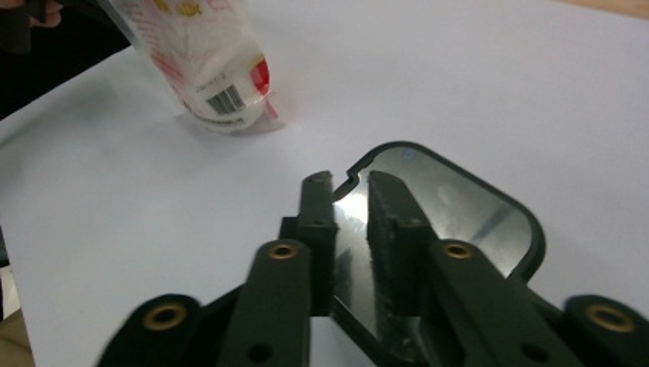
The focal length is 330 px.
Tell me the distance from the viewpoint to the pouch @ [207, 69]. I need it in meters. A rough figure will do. about 0.22 meters
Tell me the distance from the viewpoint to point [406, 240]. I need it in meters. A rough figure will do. about 0.08 meters
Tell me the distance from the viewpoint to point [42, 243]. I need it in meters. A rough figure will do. about 0.27 meters
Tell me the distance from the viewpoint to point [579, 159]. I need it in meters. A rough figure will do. about 0.21 meters
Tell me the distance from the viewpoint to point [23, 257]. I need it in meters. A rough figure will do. about 0.27 meters
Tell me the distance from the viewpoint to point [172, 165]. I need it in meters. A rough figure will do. about 0.29 meters
